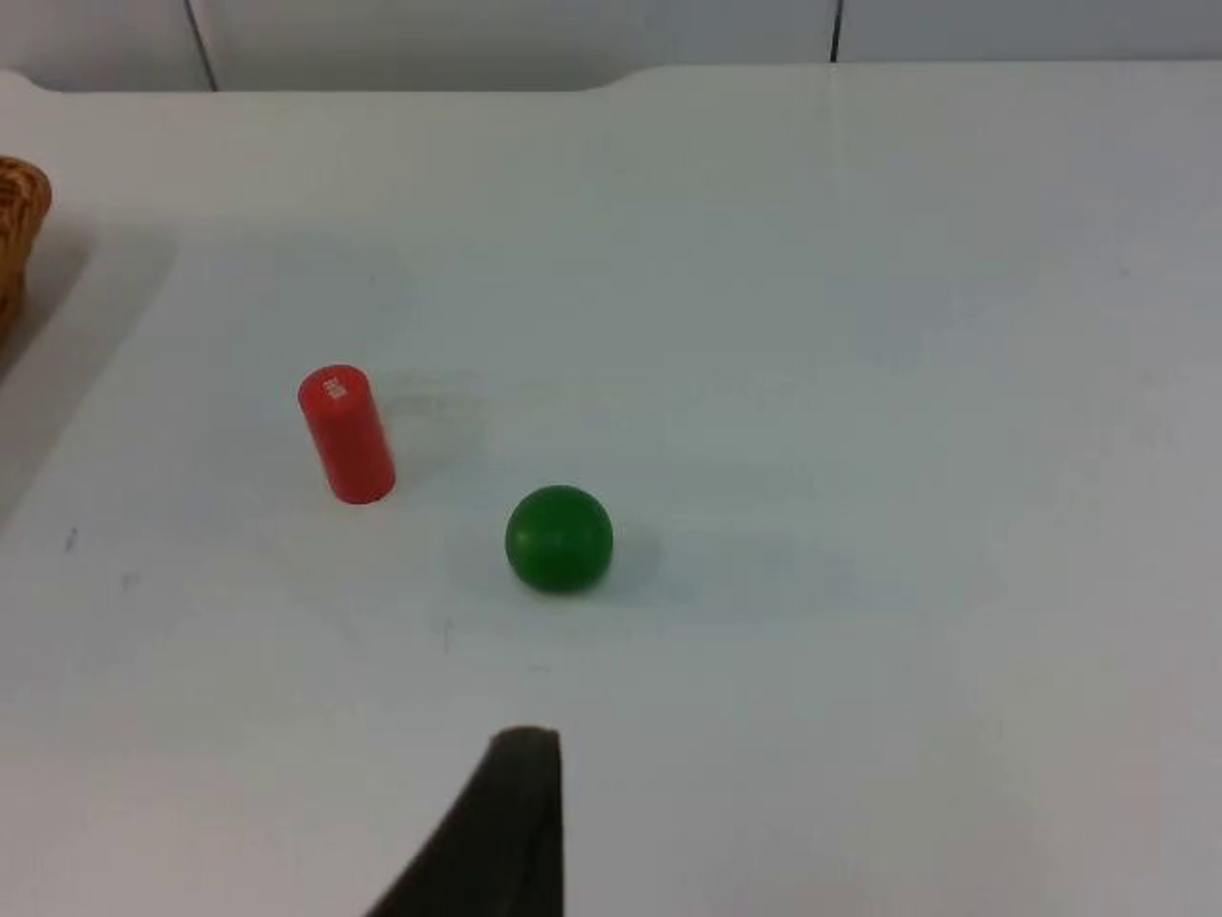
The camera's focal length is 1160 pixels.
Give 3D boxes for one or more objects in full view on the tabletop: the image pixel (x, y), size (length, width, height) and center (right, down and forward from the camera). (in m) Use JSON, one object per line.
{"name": "green ball", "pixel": [556, 539], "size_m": [0.039, 0.033, 0.036], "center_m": [-0.020, 0.037, 0.465]}
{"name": "red cylinder", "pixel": [337, 404], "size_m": [0.028, 0.023, 0.060], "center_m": [-0.110, -0.006, 0.493]}

